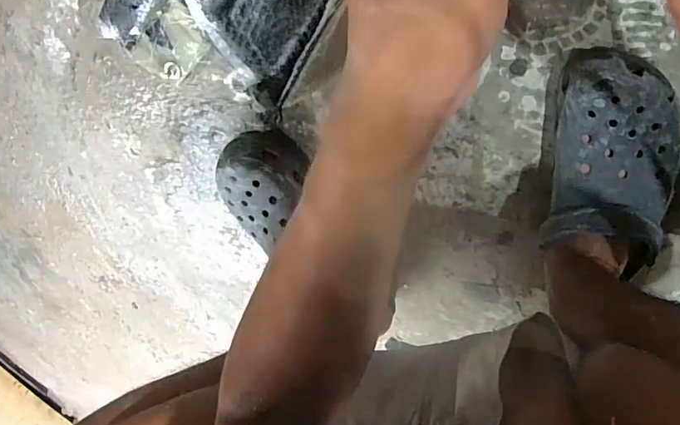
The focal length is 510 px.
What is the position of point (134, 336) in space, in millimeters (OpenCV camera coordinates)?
(-433, 257, 990)

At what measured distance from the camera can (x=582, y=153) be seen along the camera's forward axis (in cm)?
37.3

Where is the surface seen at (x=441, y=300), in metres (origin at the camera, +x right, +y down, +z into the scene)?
(0.125, 0.108, 0.617)

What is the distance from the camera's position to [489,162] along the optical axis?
1.532ft

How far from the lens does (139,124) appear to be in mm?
583

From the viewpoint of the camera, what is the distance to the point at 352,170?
216 millimetres

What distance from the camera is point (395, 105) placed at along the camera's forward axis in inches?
7.47

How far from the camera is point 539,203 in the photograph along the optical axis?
0.481 meters

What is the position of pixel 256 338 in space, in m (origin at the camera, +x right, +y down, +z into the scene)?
(-0.046, 0.069, 0.272)

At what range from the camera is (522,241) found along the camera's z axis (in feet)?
1.685

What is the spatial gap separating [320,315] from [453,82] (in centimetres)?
13.9

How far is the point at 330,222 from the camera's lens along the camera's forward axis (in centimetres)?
23.7

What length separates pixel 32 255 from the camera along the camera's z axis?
3.052 feet
